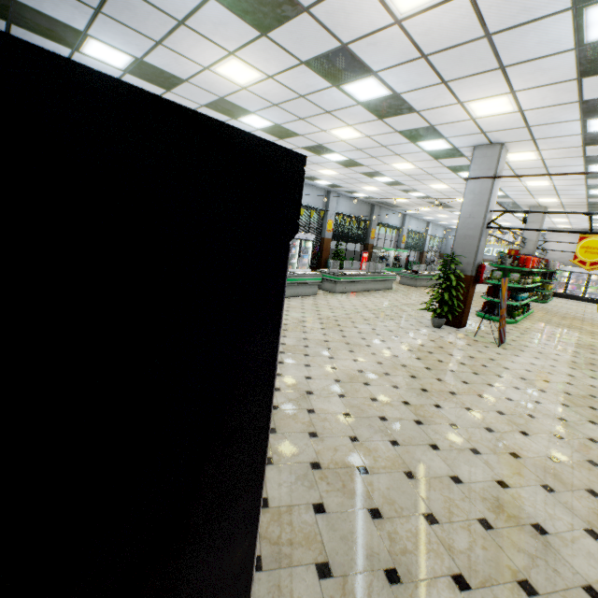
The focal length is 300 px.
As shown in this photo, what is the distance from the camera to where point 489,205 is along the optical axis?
26.2ft

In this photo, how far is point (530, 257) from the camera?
1005 centimetres

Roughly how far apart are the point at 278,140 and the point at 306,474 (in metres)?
9.69

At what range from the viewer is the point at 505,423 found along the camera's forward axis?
12.7 ft

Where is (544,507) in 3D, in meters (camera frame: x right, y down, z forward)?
(2.12, 1.81, 2.59)

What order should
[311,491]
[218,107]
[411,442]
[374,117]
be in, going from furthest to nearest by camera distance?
[218,107] → [374,117] → [411,442] → [311,491]

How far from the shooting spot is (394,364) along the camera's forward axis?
5.40m

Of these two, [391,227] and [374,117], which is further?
[391,227]

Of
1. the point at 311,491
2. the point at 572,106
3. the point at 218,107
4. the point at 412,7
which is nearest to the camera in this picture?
the point at 311,491

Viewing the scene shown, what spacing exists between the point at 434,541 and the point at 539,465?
1811 millimetres

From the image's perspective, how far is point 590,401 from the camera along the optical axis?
486 centimetres

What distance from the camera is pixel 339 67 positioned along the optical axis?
17.2ft

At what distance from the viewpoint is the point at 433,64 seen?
484 cm

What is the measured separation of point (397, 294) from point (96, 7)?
1276 cm

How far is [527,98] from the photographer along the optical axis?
5.49m

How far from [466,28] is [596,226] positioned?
23012 millimetres

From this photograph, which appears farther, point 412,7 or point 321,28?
point 321,28

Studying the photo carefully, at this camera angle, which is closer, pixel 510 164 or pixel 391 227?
pixel 510 164

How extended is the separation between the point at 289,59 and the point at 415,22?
2.13 metres

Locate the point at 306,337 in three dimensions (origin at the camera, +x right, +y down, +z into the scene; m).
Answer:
(0.15, 0.82, 6.29)

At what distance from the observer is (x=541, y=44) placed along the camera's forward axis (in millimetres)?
4109

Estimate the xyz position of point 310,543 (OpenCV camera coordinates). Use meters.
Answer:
(0.08, 1.67, 2.05)

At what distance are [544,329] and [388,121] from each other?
28.1 ft
